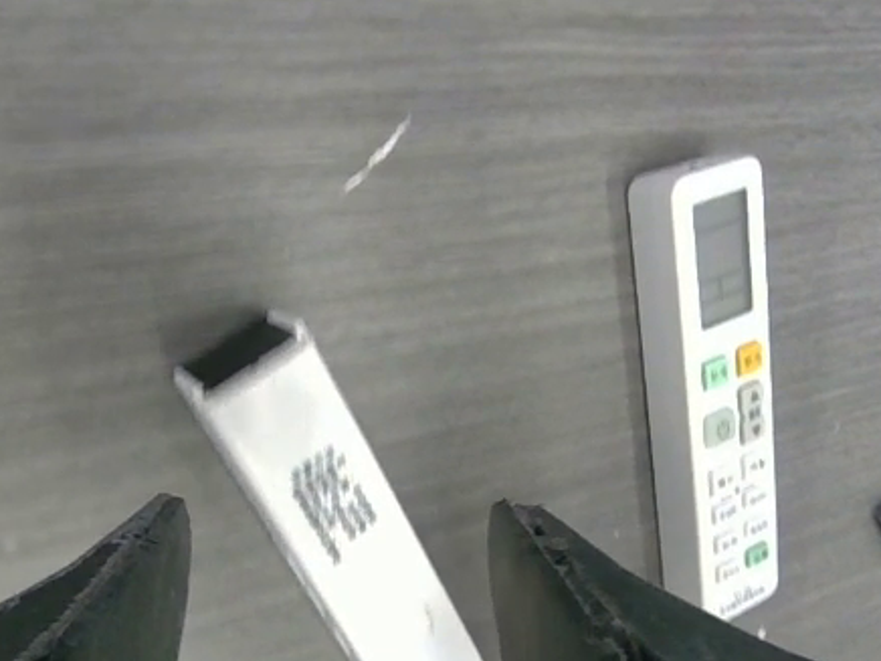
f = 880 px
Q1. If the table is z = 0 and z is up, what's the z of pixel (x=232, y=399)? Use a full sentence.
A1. Pixel (x=232, y=399) is 2.6 cm above the table.

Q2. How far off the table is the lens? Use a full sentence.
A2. The lens's height over the table is 20.3 cm.

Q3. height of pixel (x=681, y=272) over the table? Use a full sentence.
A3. Measured up from the table, pixel (x=681, y=272) is at 1.9 cm.

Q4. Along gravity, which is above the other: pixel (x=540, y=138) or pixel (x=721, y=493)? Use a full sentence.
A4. The one that's higher is pixel (x=721, y=493).

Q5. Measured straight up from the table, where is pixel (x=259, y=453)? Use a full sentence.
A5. Measured up from the table, pixel (x=259, y=453) is at 2.6 cm.

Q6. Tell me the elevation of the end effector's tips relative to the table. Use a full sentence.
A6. The fingertips are 7.7 cm off the table.

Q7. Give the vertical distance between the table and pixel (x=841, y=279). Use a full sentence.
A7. Measured up from the table, pixel (x=841, y=279) is at 0.0 cm.

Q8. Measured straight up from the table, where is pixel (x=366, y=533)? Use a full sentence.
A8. Pixel (x=366, y=533) is 2.6 cm above the table.

